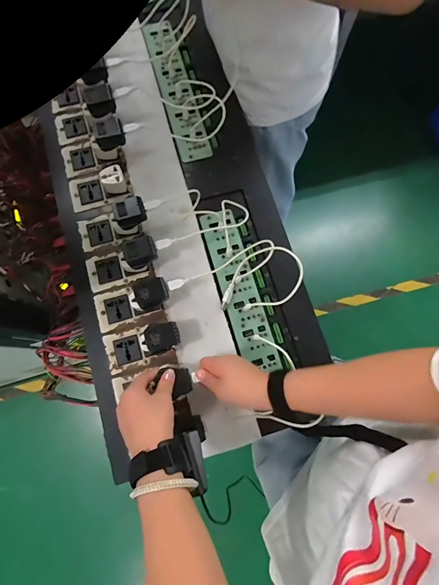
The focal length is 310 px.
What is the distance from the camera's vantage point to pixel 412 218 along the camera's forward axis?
1476mm

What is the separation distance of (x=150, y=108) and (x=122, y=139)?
104 millimetres

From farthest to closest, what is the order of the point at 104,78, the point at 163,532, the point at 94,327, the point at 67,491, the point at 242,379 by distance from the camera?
the point at 67,491 → the point at 104,78 → the point at 94,327 → the point at 242,379 → the point at 163,532

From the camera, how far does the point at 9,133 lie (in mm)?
645

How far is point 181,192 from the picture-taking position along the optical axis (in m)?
0.549

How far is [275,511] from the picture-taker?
1.611 feet

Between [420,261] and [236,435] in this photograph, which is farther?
[420,261]

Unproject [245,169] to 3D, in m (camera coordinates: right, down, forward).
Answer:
(0.050, -0.233, 0.586)

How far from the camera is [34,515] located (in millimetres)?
1024

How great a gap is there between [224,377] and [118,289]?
23.8 cm

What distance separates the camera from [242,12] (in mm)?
459

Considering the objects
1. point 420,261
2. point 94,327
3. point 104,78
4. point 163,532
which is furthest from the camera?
point 420,261

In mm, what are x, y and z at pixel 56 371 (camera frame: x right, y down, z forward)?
(-280, 136, 531)

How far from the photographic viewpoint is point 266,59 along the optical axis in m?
0.498

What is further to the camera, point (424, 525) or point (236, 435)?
point (236, 435)

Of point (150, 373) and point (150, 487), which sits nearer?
point (150, 487)

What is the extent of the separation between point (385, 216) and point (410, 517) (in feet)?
4.986

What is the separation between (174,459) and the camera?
0.336m

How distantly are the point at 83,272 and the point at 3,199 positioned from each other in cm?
21.1

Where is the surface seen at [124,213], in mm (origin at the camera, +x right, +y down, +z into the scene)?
(-151, -125, 489)

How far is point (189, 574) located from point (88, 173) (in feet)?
1.913

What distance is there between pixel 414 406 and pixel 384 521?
145 millimetres

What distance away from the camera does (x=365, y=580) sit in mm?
211
